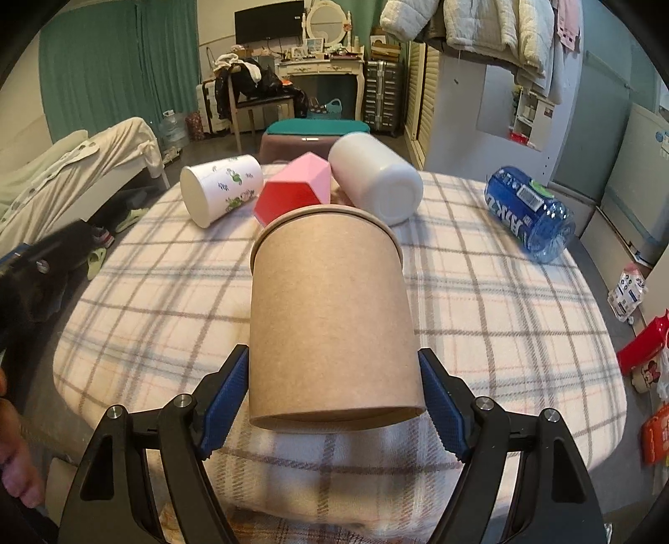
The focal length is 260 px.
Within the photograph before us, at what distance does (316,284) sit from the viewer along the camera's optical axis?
94 millimetres

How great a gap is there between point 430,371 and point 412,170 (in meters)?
0.18

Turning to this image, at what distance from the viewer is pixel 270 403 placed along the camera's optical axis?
0.07 meters

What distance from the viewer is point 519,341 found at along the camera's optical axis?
6.24 inches

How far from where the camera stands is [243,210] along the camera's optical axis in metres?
0.27

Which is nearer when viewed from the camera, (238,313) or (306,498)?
(306,498)

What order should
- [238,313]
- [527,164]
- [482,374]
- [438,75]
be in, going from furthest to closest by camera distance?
[527,164]
[438,75]
[238,313]
[482,374]

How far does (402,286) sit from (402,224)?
0.16m

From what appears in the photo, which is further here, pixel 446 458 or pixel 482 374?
pixel 482 374

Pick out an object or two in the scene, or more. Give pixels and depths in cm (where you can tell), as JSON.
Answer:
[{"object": "white flowered cup", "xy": [222, 192], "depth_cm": 23.1}, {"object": "plain white cup", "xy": [376, 184], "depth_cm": 20.9}, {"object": "blue water-bottle pack", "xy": [529, 213]}, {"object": "pink faceted cup", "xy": [292, 192], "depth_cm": 19.9}, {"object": "brown paper cup", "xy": [330, 314], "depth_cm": 8.6}]

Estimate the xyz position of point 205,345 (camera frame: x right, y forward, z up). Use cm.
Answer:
(-9.2, 16.3, -4.5)

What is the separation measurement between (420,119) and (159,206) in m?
1.82

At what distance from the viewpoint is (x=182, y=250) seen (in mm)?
231

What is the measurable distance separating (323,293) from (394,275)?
3.7 cm

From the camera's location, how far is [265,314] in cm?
9.6

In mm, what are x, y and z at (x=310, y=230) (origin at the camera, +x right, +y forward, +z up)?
(-11, 110, 22)

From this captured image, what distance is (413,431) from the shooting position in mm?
124

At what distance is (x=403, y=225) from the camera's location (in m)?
0.25
